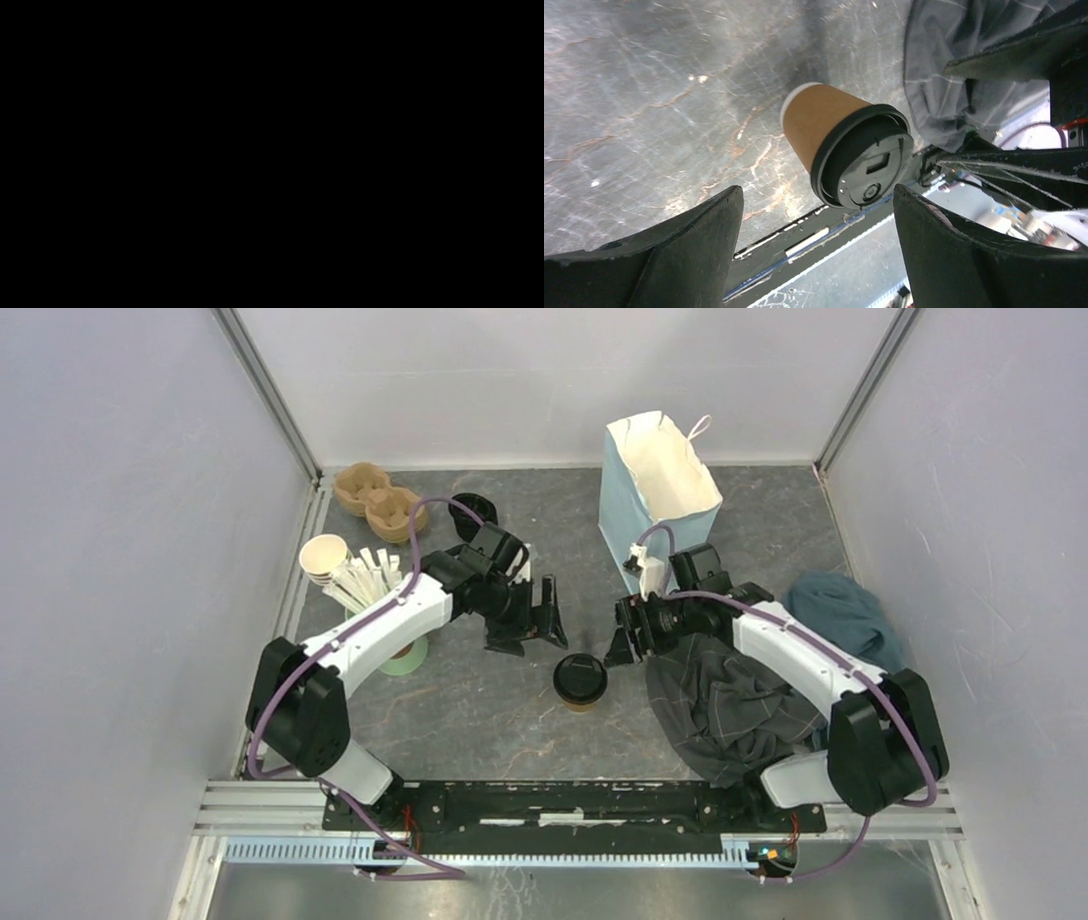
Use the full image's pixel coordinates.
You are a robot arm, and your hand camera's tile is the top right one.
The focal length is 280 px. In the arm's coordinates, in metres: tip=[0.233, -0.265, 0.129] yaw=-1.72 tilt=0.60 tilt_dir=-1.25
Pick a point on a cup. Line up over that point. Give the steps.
Cup: at (827, 131)
Going straight down, the gripper lands at: (742, 106)
Offset right in the picture ≈ 0.034 m
Offset up in the picture ≈ 0.003 m
Picture right, in the arm's axes = (cos(yaw), sin(yaw)) = (cos(-1.72), sin(-1.72)) = (-0.149, -0.989)
Picture up, in the arm's axes = (-sin(yaw), cos(yaw)) = (0.989, -0.149)
Move = offset right × picture right + offset up × picture up = 0.034 × (-0.149, -0.989) + 0.003 × (0.989, -0.149) = (-0.002, -0.034) m
New position = tip + move = (0.233, -0.265) + (-0.002, -0.034) = (0.231, -0.299) m
Length of the move = √((-0.002)² + (-0.034)²) = 0.034 m
Lined up before moving (within 0.02 m)? 0.034 ≥ 0.02, so no
